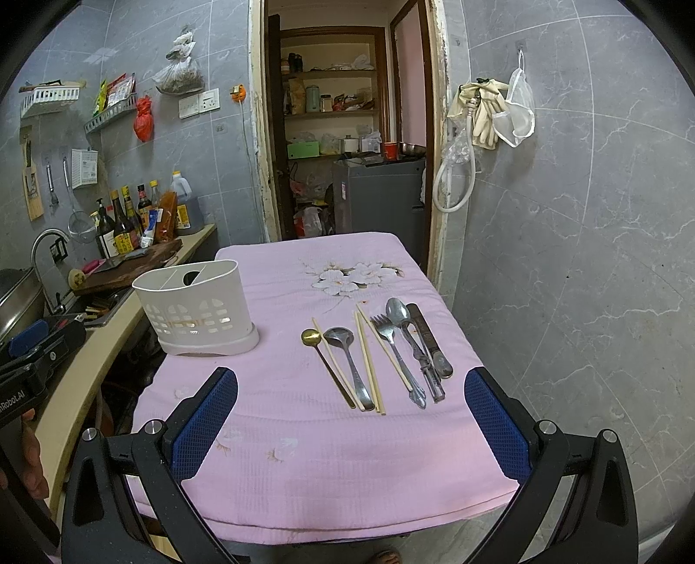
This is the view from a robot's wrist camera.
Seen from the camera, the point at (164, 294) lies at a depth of 30cm.
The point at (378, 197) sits 135cm from the camera.
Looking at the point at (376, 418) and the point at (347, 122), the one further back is the point at (347, 122).
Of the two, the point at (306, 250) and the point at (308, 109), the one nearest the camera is the point at (306, 250).
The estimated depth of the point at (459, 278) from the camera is 122cm.
